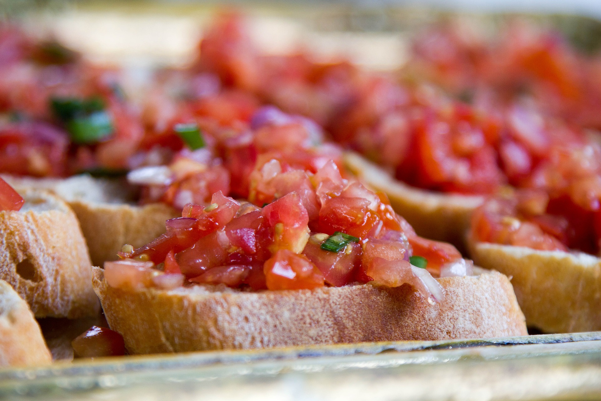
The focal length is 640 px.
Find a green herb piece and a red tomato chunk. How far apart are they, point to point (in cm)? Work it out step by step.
Green herb piece: pixel (75, 107), depth ≈ 19.9 cm
Red tomato chunk: pixel (98, 343), depth ≈ 13.5 cm
Gap across the image ≈ 6.5 cm
Depth gap = 19.9 − 13.5 = 6.4 cm
Total distance = √(gap across the image² + depth gap²) = √(6.5² + 6.4²) = 9.1 cm
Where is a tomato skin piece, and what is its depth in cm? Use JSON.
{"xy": [291, 272], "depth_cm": 12.9}
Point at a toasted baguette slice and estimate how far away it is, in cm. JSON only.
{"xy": [307, 315], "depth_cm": 13.1}
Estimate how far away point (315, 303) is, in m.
0.131
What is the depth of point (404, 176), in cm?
20.8
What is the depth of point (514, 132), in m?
0.215
